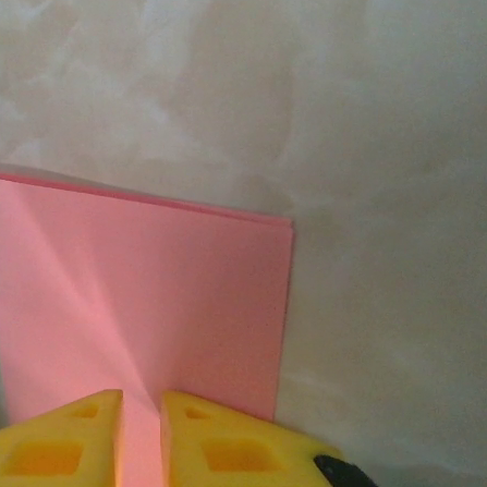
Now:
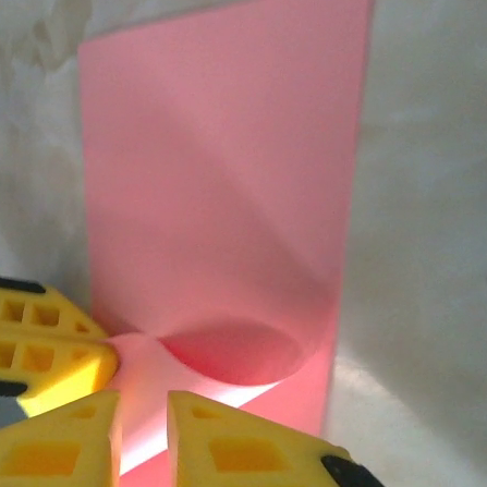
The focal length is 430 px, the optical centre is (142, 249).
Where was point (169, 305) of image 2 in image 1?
hidden
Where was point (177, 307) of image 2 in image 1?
hidden
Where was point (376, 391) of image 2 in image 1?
out of view
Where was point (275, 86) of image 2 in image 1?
[166, 294]
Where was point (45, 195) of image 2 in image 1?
out of view
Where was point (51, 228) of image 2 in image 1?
out of view
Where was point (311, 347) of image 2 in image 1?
out of view
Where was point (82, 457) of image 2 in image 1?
on the gripper
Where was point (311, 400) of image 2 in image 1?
out of view
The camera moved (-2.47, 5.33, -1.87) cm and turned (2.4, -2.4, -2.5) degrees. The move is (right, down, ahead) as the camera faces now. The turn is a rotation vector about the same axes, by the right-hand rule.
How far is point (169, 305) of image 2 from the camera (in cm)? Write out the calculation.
Same point in image 1: hidden, so can't triangulate
Depth ≈ 14.5 cm
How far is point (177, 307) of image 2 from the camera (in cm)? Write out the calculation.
Same point in image 1: hidden, so can't triangulate
Depth ≈ 14.2 cm
